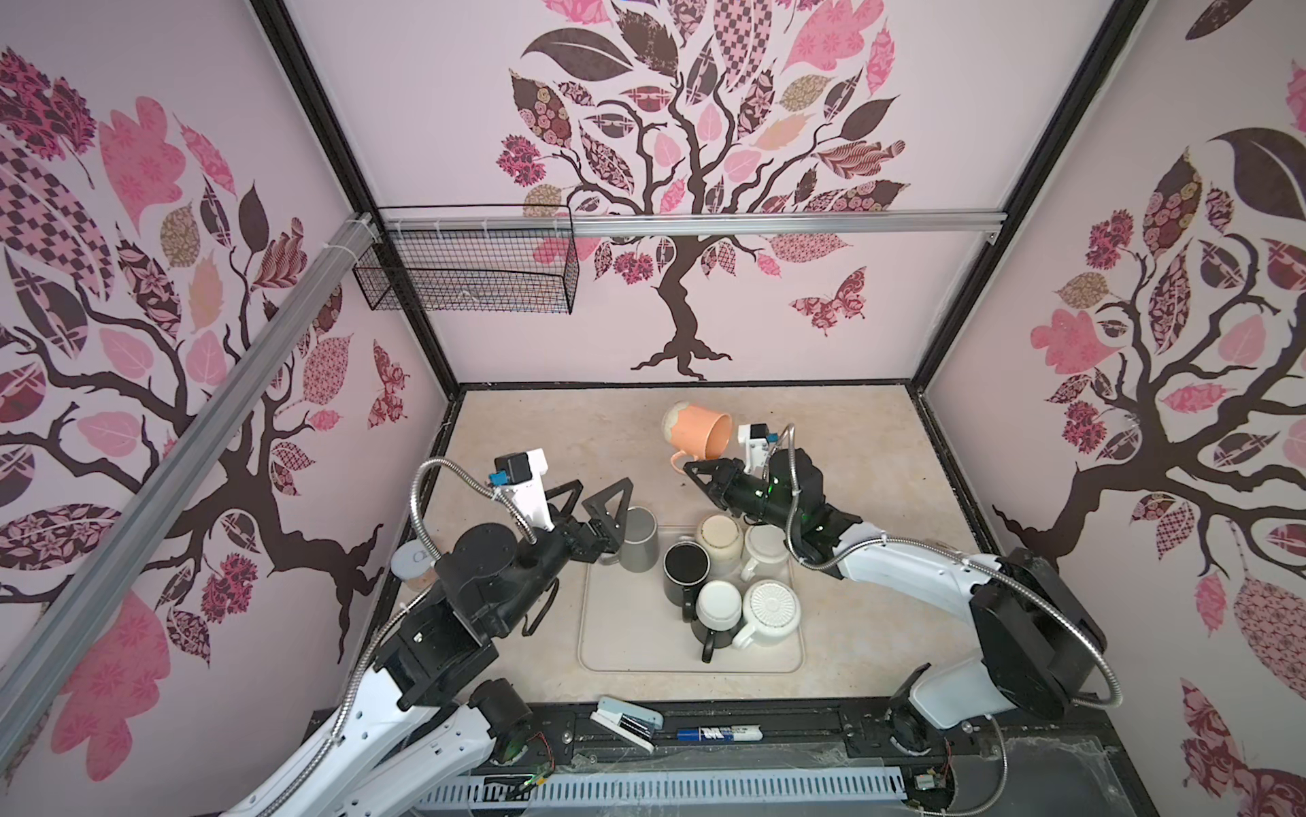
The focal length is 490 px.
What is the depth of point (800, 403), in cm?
120.6
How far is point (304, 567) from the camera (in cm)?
78.2
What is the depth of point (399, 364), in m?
1.04
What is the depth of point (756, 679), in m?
0.81
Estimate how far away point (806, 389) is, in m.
1.23
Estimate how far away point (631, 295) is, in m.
1.10
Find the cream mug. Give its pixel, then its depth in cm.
(722, 534), 87.5 cm
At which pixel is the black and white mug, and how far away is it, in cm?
(719, 607), 78.7 cm
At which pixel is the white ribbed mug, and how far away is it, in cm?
(772, 607), 79.8 cm
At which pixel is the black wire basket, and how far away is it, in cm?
(452, 261), 97.4 cm
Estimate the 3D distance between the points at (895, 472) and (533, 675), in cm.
82.6
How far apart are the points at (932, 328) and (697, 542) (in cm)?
80.0
